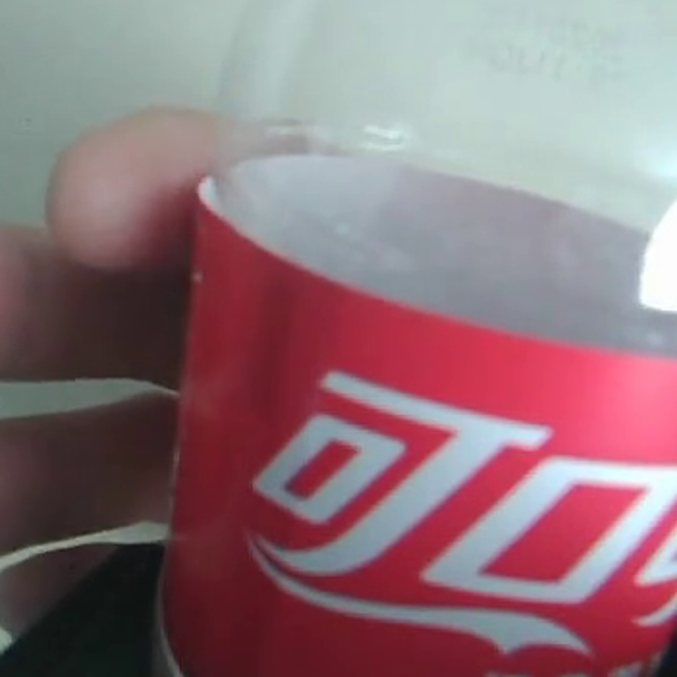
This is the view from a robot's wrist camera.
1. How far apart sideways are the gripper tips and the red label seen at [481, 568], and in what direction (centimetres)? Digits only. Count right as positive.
+0.9
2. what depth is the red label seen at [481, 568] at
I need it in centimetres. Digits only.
8.0
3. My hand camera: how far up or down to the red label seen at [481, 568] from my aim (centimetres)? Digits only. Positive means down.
-2.7
